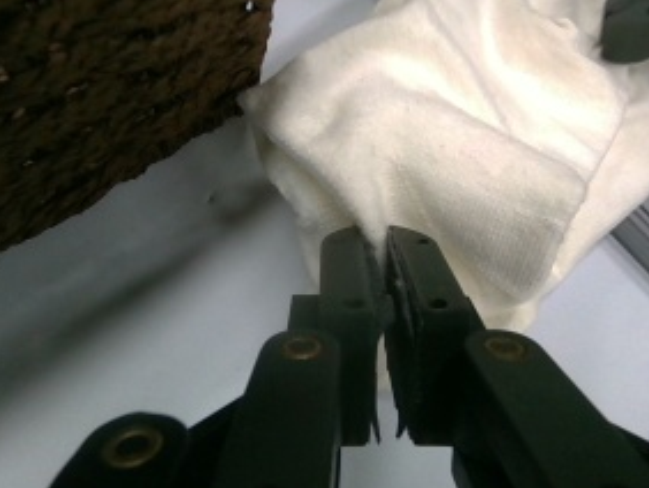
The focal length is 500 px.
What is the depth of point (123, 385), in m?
0.11
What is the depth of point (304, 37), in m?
0.16
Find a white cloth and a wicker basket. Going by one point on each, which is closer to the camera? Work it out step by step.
White cloth: pixel (454, 125), depth ~ 10.9 cm
Wicker basket: pixel (37, 72), depth ~ 8.0 cm
Compare the depths: 8.0 < 10.9
Closer: wicker basket
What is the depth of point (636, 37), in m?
0.14
